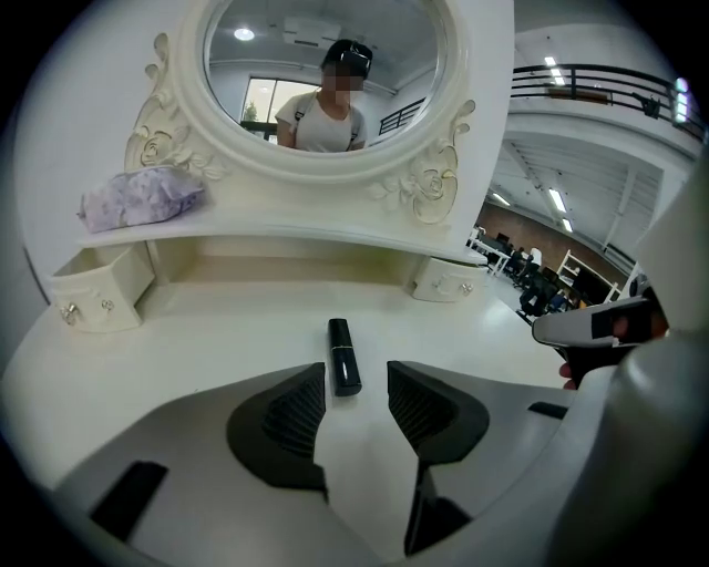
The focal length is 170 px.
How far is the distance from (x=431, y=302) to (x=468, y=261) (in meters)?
0.097

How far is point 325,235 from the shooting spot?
19.1 cm

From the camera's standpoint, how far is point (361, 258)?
0.346 meters

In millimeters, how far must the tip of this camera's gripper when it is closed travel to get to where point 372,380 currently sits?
48

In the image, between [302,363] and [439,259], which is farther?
[439,259]

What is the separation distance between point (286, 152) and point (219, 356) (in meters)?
0.274

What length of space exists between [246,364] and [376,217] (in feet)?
1.007

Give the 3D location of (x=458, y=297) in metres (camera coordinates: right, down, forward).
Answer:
(0.187, 0.026, 0.278)

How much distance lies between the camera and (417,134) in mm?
230

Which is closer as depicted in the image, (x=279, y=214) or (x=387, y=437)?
(x=387, y=437)

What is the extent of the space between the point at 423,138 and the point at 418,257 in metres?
0.223

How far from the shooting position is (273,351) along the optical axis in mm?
143

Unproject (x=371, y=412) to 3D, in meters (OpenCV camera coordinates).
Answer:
(0.013, 0.105, 0.115)

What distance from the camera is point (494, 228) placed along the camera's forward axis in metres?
4.205

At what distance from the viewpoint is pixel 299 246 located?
0.296 m

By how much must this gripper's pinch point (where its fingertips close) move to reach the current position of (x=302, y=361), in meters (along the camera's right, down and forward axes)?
(-0.057, 0.020, 0.033)

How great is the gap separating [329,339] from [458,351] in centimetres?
16.5

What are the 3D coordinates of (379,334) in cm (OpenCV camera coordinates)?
(2.8, 6.2, 19.2)

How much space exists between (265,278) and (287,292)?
5.0 centimetres

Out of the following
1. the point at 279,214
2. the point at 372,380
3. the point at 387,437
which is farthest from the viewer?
the point at 279,214

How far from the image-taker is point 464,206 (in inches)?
14.94

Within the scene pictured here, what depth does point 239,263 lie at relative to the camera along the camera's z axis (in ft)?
0.824

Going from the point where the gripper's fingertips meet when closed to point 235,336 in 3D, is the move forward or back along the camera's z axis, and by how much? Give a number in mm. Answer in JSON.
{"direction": "forward", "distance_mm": 35}

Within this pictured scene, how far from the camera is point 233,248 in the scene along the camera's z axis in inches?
10.11

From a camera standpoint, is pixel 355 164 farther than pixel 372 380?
Yes

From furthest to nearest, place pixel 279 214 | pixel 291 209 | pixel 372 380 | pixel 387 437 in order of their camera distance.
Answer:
pixel 291 209, pixel 279 214, pixel 372 380, pixel 387 437

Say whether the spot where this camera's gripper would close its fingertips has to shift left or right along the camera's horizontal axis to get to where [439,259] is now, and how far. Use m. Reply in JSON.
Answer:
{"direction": "right", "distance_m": 0.121}
